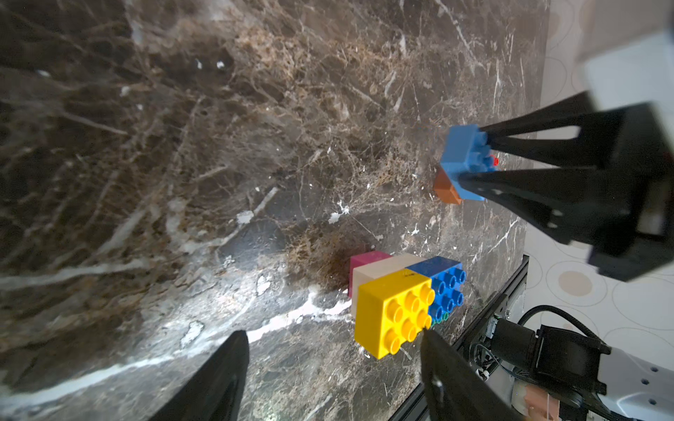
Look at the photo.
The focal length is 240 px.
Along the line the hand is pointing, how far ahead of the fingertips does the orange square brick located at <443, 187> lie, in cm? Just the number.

17

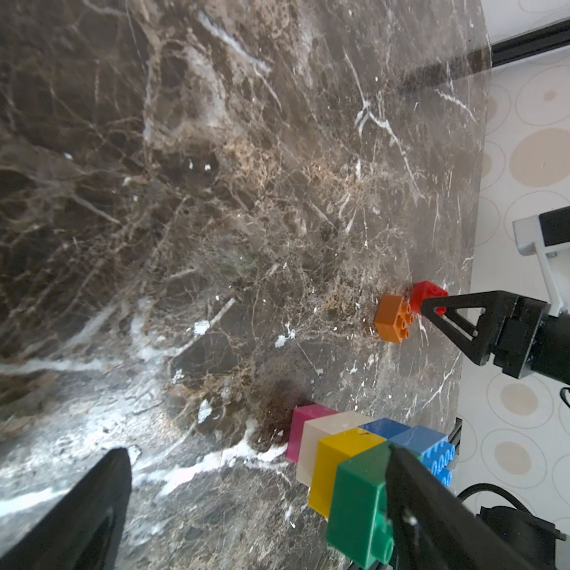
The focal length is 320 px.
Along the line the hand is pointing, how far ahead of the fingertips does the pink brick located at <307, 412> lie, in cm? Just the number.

9

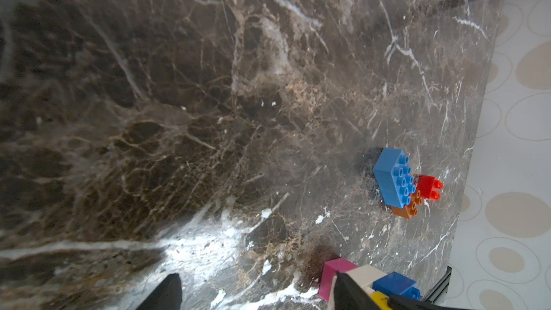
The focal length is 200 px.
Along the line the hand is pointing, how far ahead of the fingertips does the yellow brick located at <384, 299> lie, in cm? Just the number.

4

